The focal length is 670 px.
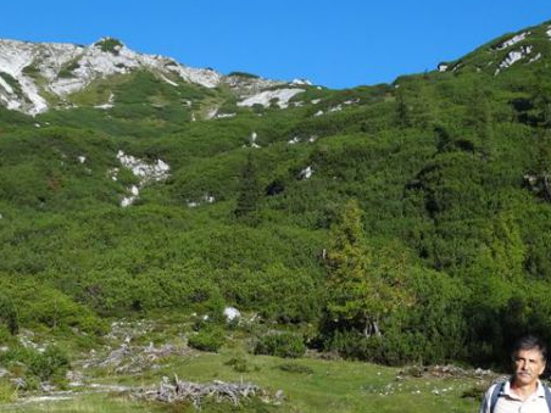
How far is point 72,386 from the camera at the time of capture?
2973 centimetres

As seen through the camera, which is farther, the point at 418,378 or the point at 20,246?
the point at 20,246

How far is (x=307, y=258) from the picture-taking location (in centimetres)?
6006

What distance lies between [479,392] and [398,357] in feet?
38.1

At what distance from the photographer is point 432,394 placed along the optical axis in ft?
92.6

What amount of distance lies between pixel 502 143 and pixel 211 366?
52.0 meters

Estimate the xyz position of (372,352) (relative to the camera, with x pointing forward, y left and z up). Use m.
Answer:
(39.95, -5.90, -8.90)

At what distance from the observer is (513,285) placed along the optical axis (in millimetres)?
46956

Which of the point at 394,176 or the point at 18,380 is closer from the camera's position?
the point at 18,380

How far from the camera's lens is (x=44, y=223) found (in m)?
77.2

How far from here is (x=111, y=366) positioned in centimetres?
3573

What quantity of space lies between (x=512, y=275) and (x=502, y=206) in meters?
12.7

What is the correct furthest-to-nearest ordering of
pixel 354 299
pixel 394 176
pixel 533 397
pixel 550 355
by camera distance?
pixel 394 176, pixel 354 299, pixel 550 355, pixel 533 397

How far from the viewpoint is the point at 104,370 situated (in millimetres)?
34825

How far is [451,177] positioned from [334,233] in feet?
84.4

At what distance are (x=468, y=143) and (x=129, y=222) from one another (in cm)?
3843

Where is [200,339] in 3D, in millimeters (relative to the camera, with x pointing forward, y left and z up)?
(41822, 4556, -8275)

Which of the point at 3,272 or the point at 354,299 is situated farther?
the point at 3,272

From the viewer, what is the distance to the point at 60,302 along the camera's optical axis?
45.7 meters

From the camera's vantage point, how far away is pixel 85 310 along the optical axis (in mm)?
46839

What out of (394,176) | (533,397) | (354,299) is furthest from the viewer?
(394,176)

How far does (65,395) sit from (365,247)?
26.0 m

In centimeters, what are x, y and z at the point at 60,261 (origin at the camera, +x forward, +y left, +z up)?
(6141, 1869, -500)
